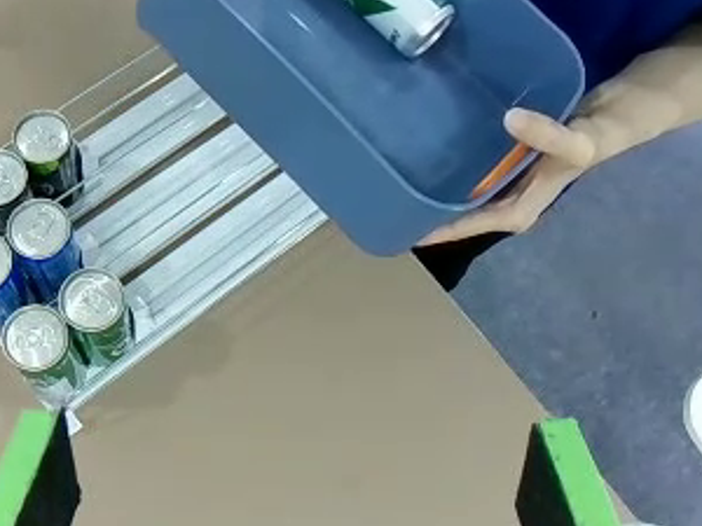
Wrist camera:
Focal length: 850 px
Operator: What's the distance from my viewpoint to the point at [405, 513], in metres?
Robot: 0.736 metres
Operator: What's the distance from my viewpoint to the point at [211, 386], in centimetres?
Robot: 76.8 centimetres
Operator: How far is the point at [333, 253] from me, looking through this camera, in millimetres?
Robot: 819 millimetres
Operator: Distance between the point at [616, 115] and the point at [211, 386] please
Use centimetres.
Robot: 42.4 centimetres
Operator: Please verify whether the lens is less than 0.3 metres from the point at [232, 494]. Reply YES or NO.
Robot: NO
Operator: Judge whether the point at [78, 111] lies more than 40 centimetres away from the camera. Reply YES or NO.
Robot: YES
